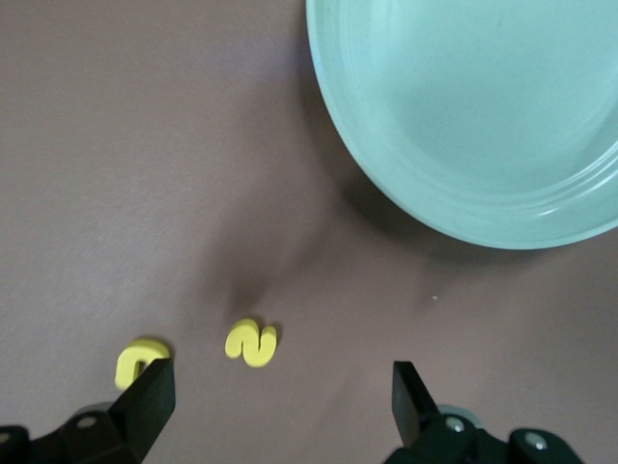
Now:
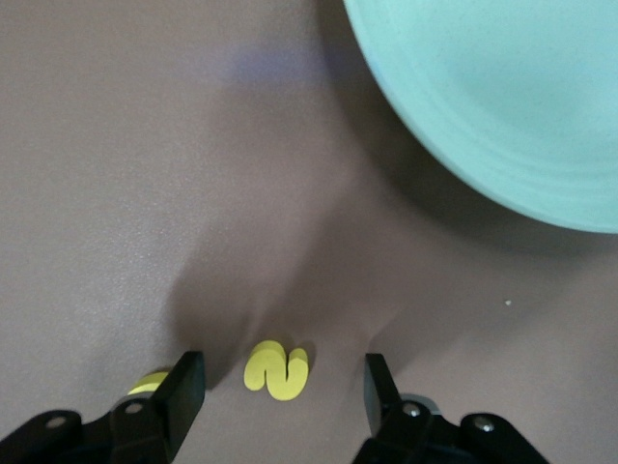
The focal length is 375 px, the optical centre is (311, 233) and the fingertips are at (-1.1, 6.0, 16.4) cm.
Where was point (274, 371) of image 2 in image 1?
[249, 343]
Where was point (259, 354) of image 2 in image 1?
[237, 329]
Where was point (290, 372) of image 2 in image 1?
[262, 344]
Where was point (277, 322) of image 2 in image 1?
[253, 303]
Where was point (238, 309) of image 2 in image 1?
[223, 293]
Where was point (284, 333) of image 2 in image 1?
[258, 313]
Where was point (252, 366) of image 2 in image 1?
[232, 339]
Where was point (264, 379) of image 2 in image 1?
[240, 349]
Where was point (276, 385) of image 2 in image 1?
[250, 354]
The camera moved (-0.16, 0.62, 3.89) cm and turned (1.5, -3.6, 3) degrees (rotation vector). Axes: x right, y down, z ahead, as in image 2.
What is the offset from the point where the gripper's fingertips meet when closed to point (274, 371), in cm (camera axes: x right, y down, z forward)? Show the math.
Match in image 1: (249, 343)
Lens distortion: small
Without the rotation = (249, 343) rotated by (-1.5, 3.6, -3) degrees = (279, 355)
Shift in y = 355 - 371 = -16 px
Pixels from centre = 355 - 233 = 122 px
Depth = (focal length × move down - pixels from centre × move ahead) / shift = (375 × 0.62 - 122 × 3.89) / (-16) = (232.5 - 474.58) / (-16) = -242.08 / (-16) = 15.1 cm
Right of the camera = (x - centre x) × depth / focal length = (274 - 311) × 15.1 / 375 = -1.5 cm
Down from the camera = (y - centre y) × depth / focal length = (371 - 233) × 15.1 / 375 = 5.6 cm
Offset = (right, down, depth) - fingertips = (-1.5, 5.6, 15.1) - (-1.1, 6.0, 16.4) = (-0.4, -0.4, -1.3) cm
Would closing now pinch that exact spot? yes
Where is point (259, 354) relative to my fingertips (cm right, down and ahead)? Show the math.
Match in image 1: (237, 329)
Lens distortion: small, but there's too little parallax to triangulate reliably
Estimated depth ≈ 14.7 cm
Right of the camera = (x - centre x) × depth / focal length = (259 - 311) × 14.7 / 375 = -2.0 cm
Down from the camera = (y - centre y) × depth / focal length = (354 - 233) × 14.7 / 375 = 4.7 cm
Offset = (right, down, depth) - fingertips = (-2.0, 4.7, 14.7) - (-1.1, 6.0, 16.4) = (-0.9, -1.3, -1.7) cm
Would closing now pinch that exact spot? maybe
